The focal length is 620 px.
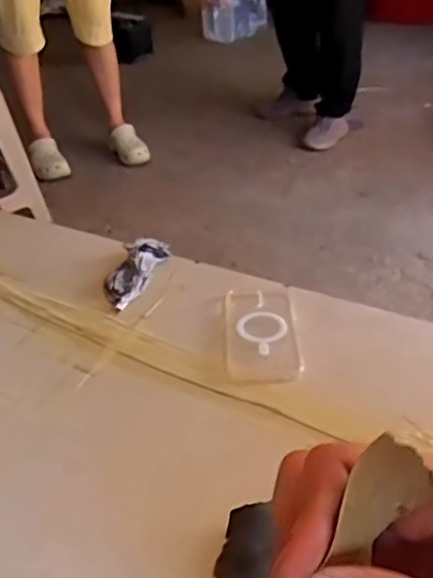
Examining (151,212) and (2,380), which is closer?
(2,380)

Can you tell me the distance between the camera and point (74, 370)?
68.7cm

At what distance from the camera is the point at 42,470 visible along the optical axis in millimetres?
572

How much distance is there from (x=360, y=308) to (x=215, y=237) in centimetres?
106.9

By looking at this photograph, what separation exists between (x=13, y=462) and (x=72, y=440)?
0.181ft

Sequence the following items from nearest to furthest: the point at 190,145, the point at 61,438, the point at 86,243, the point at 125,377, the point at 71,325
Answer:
the point at 61,438, the point at 125,377, the point at 71,325, the point at 86,243, the point at 190,145

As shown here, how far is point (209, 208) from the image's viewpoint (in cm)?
185.1

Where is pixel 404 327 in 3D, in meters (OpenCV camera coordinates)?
(0.220, 0.045, 0.717)

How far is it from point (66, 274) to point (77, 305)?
0.074 meters

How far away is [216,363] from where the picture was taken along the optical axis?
675 millimetres

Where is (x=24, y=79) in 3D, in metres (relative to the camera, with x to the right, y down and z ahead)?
(-0.588, -0.641, 2.034)

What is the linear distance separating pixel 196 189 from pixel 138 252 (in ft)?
3.692

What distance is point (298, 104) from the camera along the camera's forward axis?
2.456 metres

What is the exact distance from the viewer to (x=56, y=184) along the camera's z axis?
6.915 ft

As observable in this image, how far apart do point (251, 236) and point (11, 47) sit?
1.042 metres

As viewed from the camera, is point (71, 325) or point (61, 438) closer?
point (61, 438)

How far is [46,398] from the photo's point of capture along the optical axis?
0.657 metres

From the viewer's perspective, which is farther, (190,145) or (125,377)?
(190,145)

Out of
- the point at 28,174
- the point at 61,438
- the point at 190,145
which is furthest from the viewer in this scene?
the point at 190,145

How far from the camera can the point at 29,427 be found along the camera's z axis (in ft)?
2.035

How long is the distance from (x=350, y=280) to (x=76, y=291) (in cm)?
96.6

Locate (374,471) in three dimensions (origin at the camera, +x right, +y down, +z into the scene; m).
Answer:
(0.050, 0.057, 0.190)

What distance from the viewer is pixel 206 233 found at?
1797 mm
